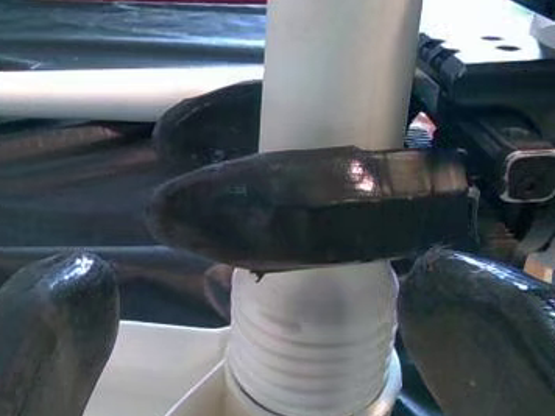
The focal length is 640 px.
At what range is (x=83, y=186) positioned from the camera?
0.370 metres

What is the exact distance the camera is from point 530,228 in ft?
0.526

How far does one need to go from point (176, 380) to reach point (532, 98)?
0.142 metres

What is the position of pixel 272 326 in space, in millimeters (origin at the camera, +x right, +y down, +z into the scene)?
(-2, 36, 193)

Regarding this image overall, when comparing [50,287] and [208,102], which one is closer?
[50,287]

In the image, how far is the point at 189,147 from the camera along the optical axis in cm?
20.5

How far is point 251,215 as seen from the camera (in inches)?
5.74

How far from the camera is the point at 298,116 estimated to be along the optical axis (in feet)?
0.525

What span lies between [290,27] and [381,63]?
0.023 m

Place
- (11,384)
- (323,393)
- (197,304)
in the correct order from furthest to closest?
(197,304)
(323,393)
(11,384)

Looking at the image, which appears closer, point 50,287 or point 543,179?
point 50,287

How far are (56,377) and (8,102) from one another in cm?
40.0

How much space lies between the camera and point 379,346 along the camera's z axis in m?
0.200

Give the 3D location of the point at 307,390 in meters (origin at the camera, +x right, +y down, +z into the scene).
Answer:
(0.009, 0.056, 0.195)

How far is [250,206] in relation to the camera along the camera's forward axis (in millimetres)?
146

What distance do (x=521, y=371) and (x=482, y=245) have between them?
8.7 centimetres

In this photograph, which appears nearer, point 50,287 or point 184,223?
point 50,287

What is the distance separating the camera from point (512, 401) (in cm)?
7.6

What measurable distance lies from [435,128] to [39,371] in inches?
5.03

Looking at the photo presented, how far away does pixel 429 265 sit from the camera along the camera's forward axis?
0.330 feet

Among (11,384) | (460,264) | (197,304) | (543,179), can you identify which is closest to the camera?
(11,384)

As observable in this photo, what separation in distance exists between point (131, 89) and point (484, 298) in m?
0.373

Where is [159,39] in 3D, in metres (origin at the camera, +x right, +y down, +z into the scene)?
(-0.121, -0.173, 0.640)
